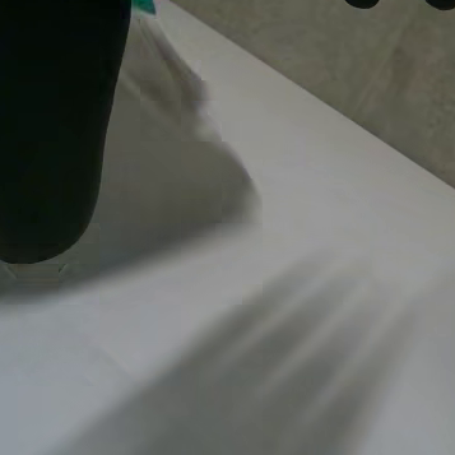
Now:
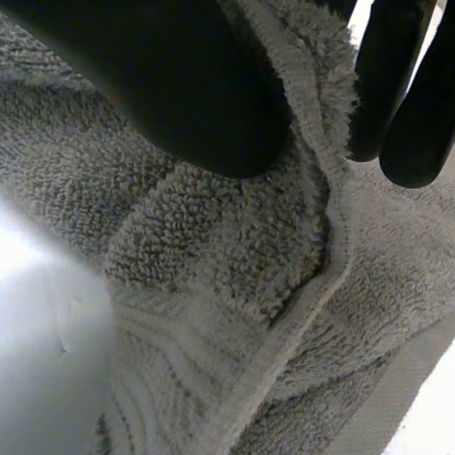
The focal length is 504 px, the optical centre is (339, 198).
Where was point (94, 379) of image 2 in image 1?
out of view
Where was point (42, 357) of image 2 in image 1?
out of view
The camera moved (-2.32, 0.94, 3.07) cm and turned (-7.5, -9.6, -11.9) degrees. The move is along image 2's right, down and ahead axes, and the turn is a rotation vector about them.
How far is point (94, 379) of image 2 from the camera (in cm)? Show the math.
In image 1: out of view, so can't triangulate
Depth ~ 14.9 cm
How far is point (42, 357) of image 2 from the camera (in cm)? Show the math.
In image 1: out of view, so can't triangulate
Depth ~ 14.6 cm
